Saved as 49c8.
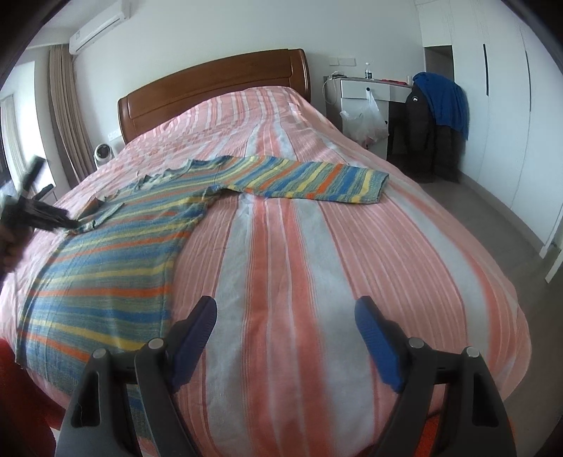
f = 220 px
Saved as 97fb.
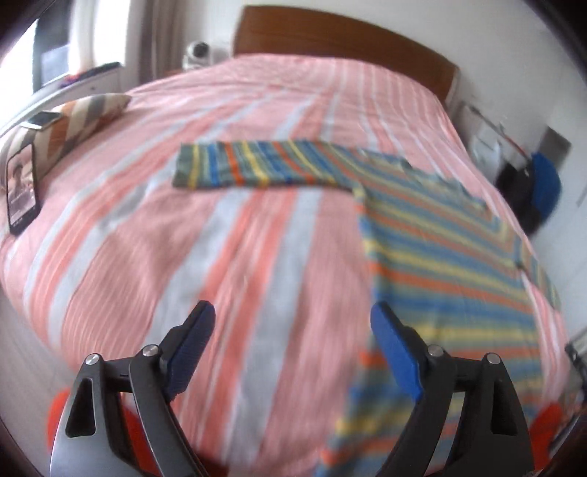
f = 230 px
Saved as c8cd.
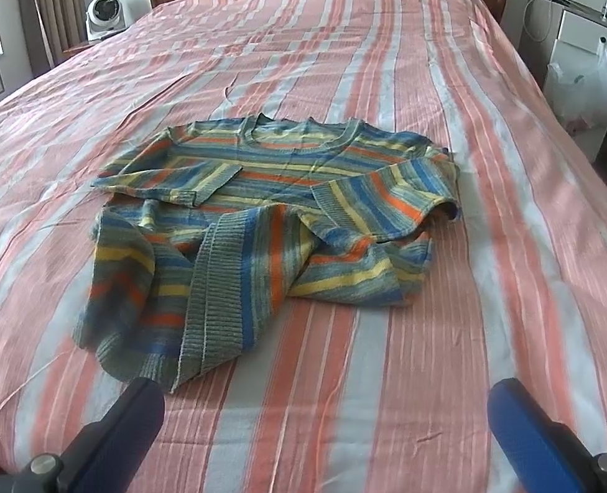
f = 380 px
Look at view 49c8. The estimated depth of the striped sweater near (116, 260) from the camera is 0.214 m.
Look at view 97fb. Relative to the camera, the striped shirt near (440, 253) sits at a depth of 0.256 m.
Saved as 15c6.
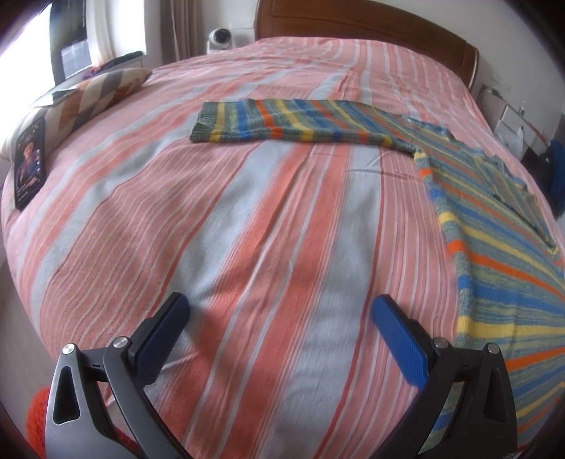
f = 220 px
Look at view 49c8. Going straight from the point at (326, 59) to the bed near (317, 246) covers 2.140 m.
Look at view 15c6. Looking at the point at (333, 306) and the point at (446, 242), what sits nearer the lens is the point at (333, 306).
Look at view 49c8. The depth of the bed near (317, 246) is 0.192 m.
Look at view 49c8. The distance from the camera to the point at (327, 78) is 1.534 m.
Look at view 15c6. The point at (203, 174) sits 0.155 m from the camera.
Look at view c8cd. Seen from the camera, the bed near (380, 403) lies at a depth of 0.247 m.
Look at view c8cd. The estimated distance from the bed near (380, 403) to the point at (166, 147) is 0.436 m.
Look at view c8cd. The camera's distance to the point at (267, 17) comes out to 1.318 m.
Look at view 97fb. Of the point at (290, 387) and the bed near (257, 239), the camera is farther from the bed near (257, 239).
